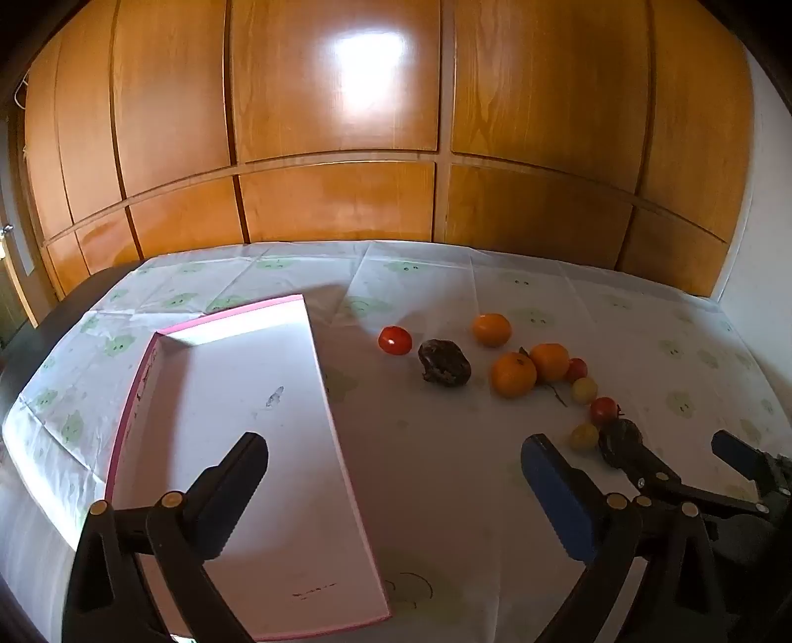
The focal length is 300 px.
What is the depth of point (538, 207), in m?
0.440
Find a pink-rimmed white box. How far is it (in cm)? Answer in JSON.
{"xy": [295, 570], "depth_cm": 13.4}
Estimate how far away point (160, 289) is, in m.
0.402
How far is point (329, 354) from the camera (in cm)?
28.3
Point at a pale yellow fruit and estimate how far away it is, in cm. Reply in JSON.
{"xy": [584, 389], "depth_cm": 23.2}
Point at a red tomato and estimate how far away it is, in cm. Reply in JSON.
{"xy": [394, 340], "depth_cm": 27.2}
